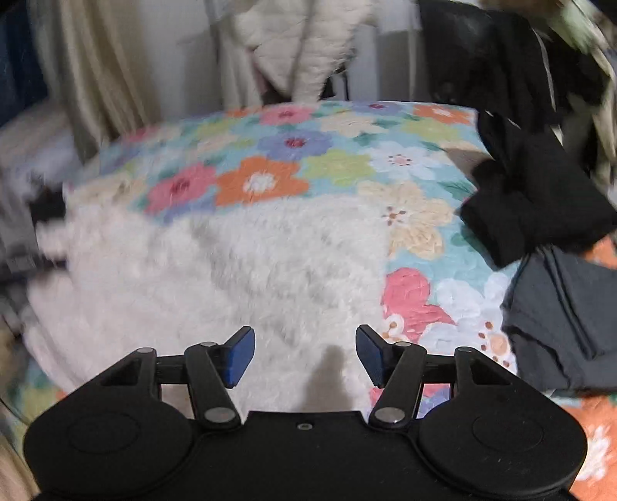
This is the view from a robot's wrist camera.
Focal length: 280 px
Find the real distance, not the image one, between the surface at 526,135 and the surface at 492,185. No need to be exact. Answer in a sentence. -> Taking depth into account, the surface at 526,135 and the surface at 492,185 are 0.14 m apart.
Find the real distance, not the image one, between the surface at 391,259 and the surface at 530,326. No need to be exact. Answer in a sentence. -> Taking depth into account, the surface at 391,259 and the surface at 530,326 are 0.18 m apart.
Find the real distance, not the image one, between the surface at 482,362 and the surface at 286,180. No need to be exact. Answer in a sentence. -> Taking depth into account, the surface at 482,362 and the surface at 286,180 are 0.44 m apart.
